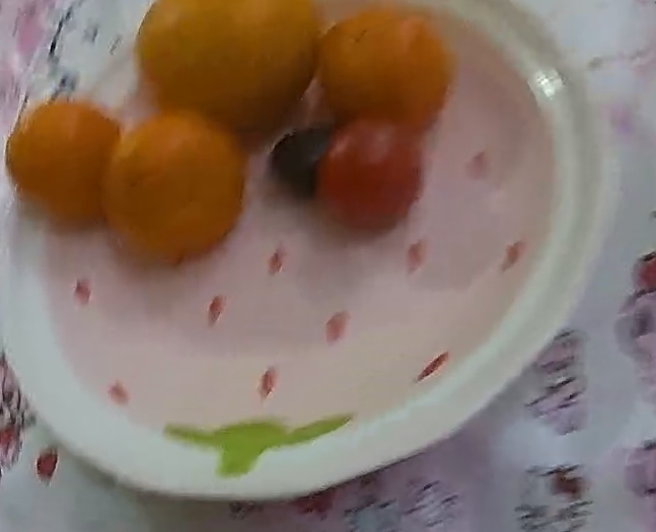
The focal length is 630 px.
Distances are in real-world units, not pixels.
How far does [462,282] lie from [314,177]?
5.5 centimetres

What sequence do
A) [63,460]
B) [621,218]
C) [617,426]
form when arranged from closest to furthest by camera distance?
[617,426] < [621,218] < [63,460]

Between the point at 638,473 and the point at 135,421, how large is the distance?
0.437ft

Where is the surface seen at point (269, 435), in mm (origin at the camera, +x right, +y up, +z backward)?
(-15, -43, -156)

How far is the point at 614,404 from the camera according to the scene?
0.135 m

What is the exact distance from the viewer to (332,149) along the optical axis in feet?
0.589

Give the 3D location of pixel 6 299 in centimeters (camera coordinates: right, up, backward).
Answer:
(-10.8, -0.8, -19.2)

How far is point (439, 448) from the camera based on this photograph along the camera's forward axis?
0.146 metres

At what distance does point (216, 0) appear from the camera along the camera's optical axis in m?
0.186

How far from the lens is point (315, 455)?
0.140 m

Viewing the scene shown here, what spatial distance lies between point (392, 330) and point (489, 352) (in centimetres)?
3.6

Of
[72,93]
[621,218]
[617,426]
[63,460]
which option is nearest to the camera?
[617,426]

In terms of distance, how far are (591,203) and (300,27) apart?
0.336 ft

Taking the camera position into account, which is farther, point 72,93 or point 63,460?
point 72,93

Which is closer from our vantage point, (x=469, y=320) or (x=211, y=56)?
(x=469, y=320)

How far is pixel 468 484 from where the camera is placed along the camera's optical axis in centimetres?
14.1

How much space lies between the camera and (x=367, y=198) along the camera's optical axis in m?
0.175

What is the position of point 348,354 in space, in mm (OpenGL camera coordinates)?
(6, -24, -172)

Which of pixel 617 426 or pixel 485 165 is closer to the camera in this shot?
pixel 617 426

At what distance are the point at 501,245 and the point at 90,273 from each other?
13.7 centimetres

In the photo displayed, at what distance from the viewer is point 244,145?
0.692 ft

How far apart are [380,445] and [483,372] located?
0.028 meters

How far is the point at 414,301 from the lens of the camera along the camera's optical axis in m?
0.174
